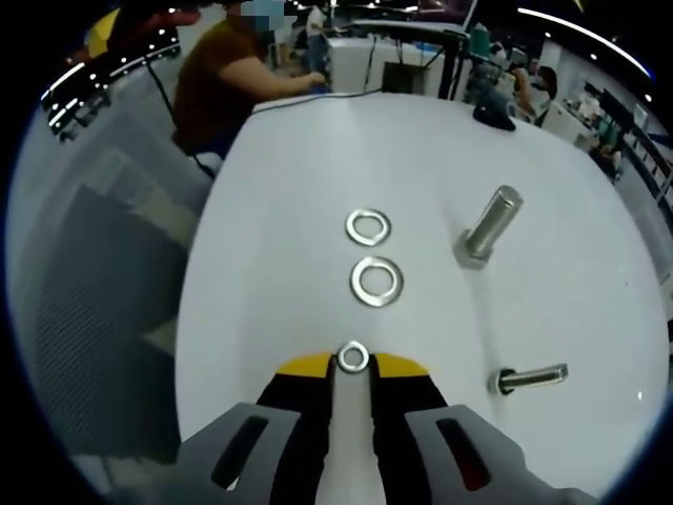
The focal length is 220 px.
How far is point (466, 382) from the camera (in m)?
0.11
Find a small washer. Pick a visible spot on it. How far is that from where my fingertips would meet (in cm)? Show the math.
Where the fingertips would meet: pixel (350, 359), depth ≈ 12.5 cm
Small washer: pixel (363, 213), depth ≈ 18.1 cm
Forward = object depth - fingertip depth = 18.1 - 12.5 = 5.6 cm
Right of the fingertips ≈ 1.2 cm
Down from the fingertips ≈ -9.8 cm
Straight-line distance = sqrt(forward^2 + right^2 + down^2) = sqrt(5.6^2 + 1.2^2 + (-9.8)^2) = 11.4 cm
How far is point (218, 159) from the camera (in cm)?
47.0
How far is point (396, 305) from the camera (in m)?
0.14
